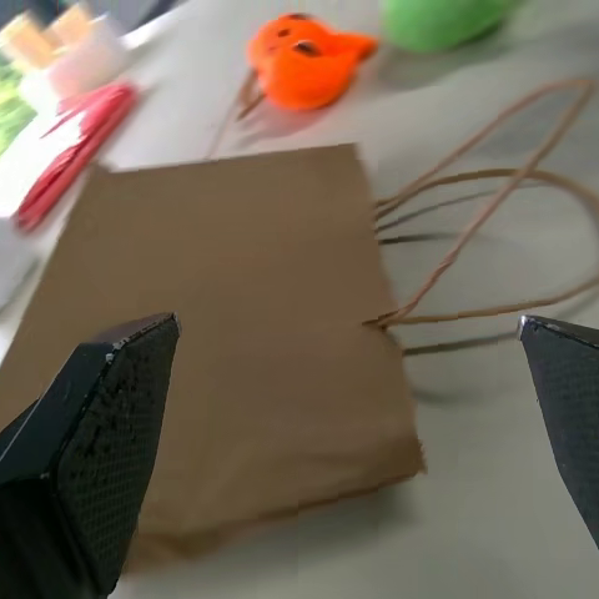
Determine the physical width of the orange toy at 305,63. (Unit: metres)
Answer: ~0.081 metres.
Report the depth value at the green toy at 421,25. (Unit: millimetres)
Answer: ~300 millimetres.
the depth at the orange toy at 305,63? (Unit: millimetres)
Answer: ~338 millimetres.
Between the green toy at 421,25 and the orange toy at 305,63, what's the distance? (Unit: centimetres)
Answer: ~8.1 centimetres.
